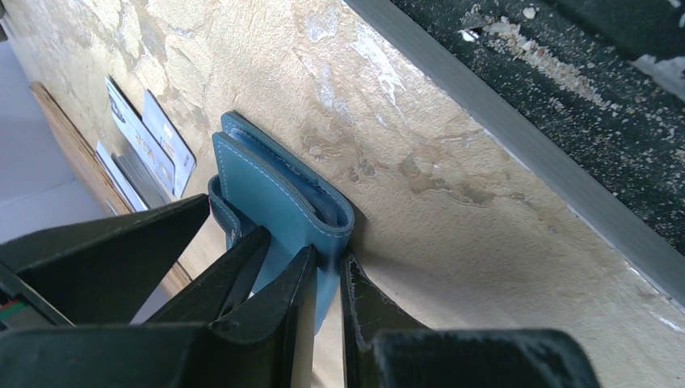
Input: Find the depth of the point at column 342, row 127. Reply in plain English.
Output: Approximately 4.5 inches.
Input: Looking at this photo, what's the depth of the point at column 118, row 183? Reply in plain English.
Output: That's 13.4 inches.
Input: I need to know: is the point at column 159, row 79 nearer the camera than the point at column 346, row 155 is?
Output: No
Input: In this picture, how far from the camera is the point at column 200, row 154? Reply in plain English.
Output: Roughly 8.1 inches from the viewpoint.
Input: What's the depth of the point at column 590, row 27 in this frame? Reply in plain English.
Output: Estimated at 2.9 inches.
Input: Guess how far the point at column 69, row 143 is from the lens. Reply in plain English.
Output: Maybe 18.9 inches.
